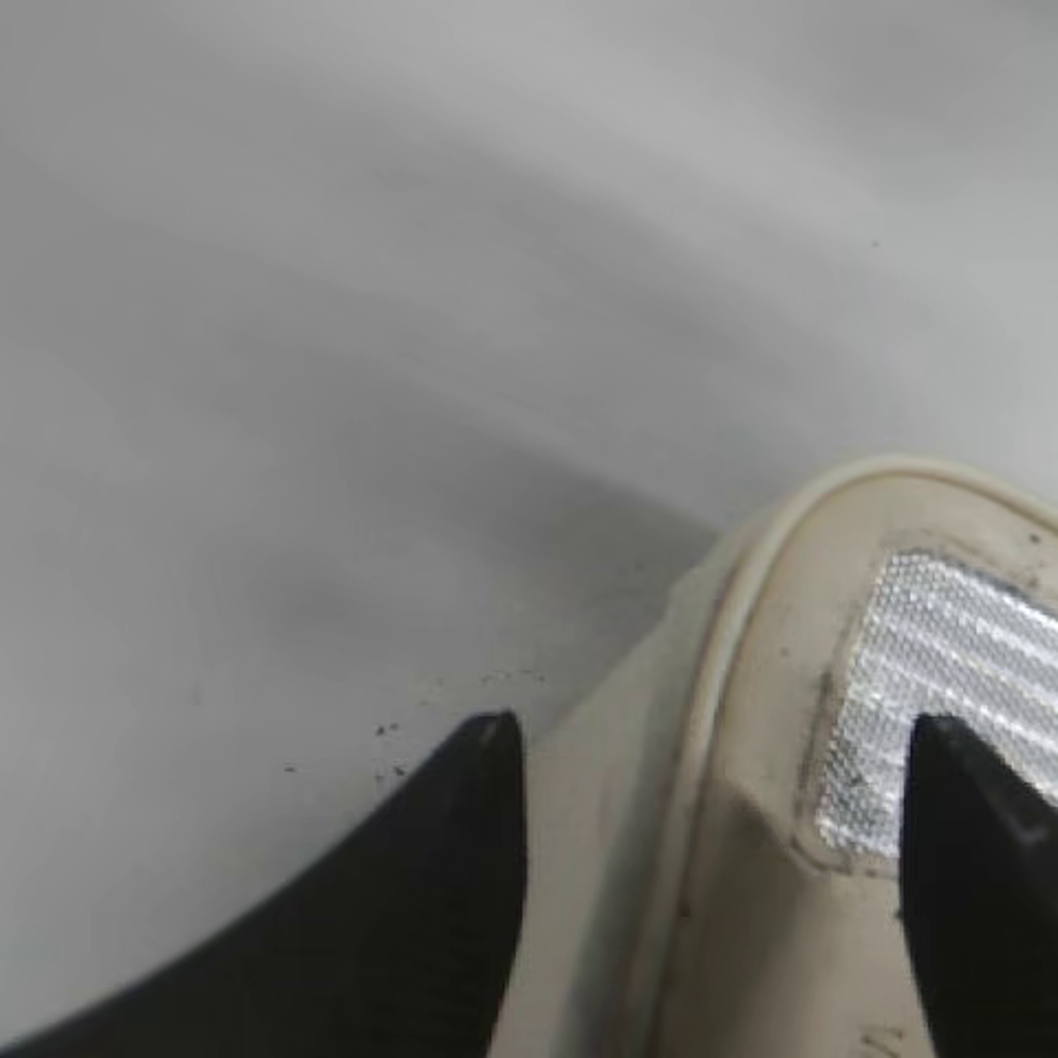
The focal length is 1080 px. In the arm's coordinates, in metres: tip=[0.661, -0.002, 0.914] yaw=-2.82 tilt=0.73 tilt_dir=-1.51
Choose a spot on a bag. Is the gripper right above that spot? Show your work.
Bag: at (757, 640)
Where the gripper would land: (684, 818)
Gap right in the picture ≈ 0.011 m
Gap up in the picture ≈ 0.024 m
Picture right, in the arm's axes = (cos(yaw), sin(yaw)) = (cos(-2.82), sin(-2.82)) = (-0.949, -0.316)
Picture up, in the arm's axes = (-sin(yaw), cos(yaw)) = (0.316, -0.949)
Move = gap right · picture right + gap up · picture up = 0.011 · (-0.949, -0.316) + 0.024 · (0.316, -0.949) = (-0.003, -0.026) m
Target = tip + move = (0.661, -0.002) + (-0.003, -0.026) = (0.658, -0.028) m
Length of the move = √((-0.003)² + (-0.026)²) = 0.026 m
Lined up (within 0.02 m)? 0.026 ≥ 0.02, so no
